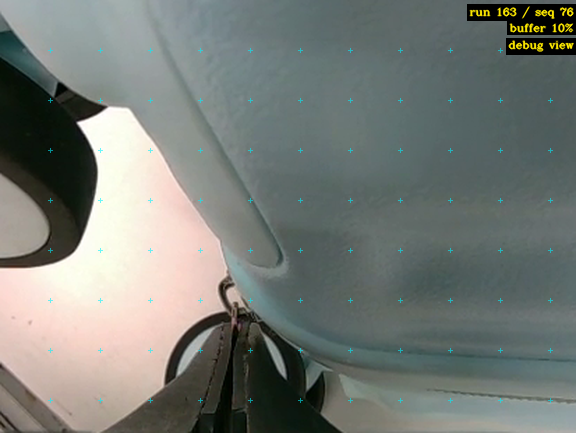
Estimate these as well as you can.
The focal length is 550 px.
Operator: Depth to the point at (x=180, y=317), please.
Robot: 27.2 cm.
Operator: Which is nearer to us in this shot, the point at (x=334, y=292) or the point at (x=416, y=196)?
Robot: The point at (x=416, y=196).
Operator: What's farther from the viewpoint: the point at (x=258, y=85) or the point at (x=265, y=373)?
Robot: The point at (x=265, y=373).
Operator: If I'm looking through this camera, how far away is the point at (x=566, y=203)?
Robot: 7.6 cm.
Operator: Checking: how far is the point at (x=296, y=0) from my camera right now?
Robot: 6.3 cm.
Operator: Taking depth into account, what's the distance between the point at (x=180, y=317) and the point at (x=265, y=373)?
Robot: 17.6 cm.
